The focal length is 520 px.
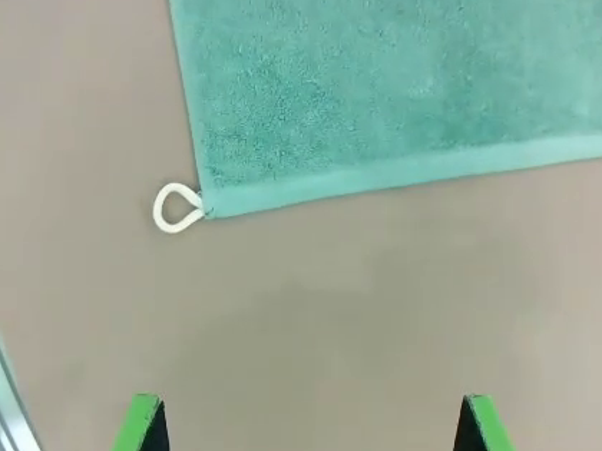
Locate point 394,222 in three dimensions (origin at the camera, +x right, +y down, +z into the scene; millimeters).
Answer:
(61, -2, 337)

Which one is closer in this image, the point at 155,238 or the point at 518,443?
the point at 155,238

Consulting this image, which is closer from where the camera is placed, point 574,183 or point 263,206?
point 263,206

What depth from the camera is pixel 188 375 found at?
0.326 m

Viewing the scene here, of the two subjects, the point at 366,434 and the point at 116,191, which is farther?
the point at 366,434

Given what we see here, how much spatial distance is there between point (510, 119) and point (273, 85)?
16.7cm

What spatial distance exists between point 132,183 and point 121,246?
39 mm

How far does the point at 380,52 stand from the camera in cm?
31.1

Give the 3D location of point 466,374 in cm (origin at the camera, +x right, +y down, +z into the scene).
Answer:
(12.8, 11.3, 37.5)

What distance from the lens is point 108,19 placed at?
0.274m

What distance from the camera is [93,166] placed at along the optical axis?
0.289m

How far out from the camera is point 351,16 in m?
0.303

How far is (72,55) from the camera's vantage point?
27.3 centimetres

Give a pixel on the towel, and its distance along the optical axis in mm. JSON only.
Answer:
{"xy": [400, 57], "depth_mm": 315}

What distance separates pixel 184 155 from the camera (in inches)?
11.79

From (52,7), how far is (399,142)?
0.751ft

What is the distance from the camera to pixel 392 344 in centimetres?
35.4

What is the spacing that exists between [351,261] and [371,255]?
0.046ft
